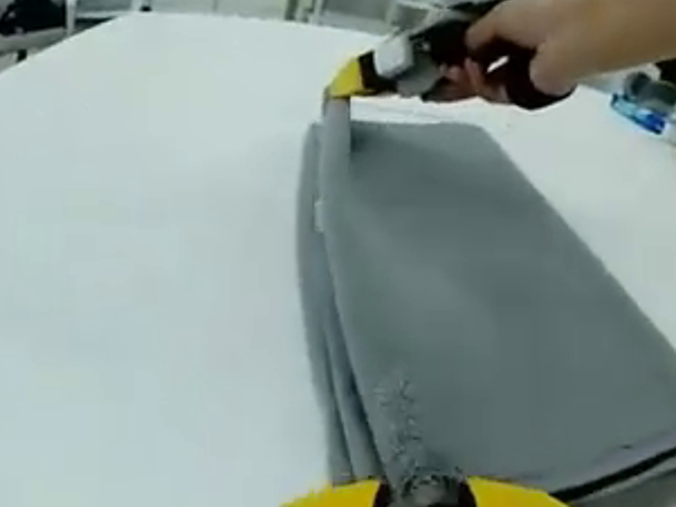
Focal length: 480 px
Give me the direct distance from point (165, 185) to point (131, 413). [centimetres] A string stretched from point (165, 185) to point (131, 413) would measure 18.1 cm.
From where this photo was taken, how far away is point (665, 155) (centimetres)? Seen from the camera, point (665, 155) lies at a depth of 67.8 cm.
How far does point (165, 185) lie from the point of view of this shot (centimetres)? Point (165, 185) has a depth from the camera of 30.6 cm.
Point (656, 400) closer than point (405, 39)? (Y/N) Y
